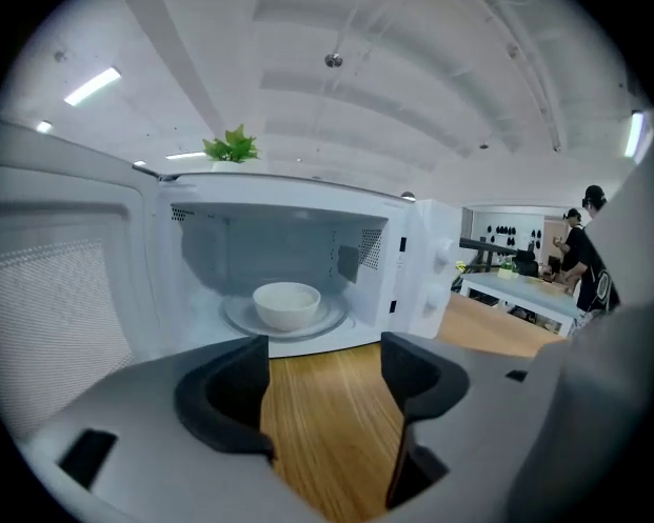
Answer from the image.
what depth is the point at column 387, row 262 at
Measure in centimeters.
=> 23.6
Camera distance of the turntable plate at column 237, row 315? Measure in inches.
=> 9.2
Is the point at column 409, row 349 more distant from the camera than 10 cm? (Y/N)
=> N
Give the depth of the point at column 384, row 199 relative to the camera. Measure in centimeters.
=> 21.0
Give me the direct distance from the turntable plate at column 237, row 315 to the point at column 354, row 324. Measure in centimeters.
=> 20.0
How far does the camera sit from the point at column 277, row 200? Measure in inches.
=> 6.6
